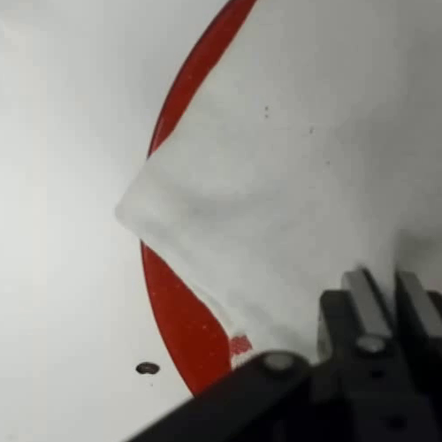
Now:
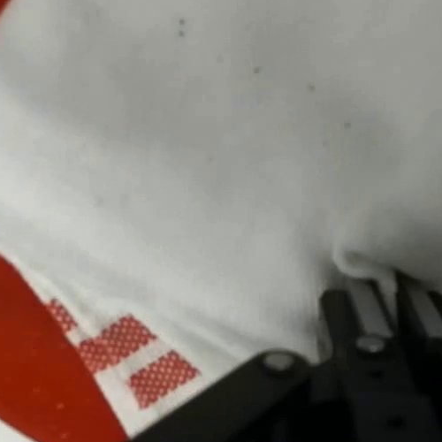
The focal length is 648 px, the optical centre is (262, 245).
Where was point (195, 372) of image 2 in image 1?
hidden
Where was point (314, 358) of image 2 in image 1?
moved
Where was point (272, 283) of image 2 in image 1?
hidden
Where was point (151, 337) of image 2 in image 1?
hidden
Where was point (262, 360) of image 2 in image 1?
on the gripper
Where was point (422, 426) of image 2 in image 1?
on the gripper
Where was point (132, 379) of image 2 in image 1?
hidden
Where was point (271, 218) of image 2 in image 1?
hidden
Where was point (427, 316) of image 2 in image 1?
on the gripper
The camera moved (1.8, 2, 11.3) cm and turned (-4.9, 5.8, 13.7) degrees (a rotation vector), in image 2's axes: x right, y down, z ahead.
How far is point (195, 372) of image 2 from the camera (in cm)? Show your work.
Match in image 1: hidden, so can't triangulate
Estimated depth ~ 18.1 cm
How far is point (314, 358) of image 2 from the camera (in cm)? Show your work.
Match in image 1: it moved, so can't triangulate
Estimated depth ~ 17.3 cm
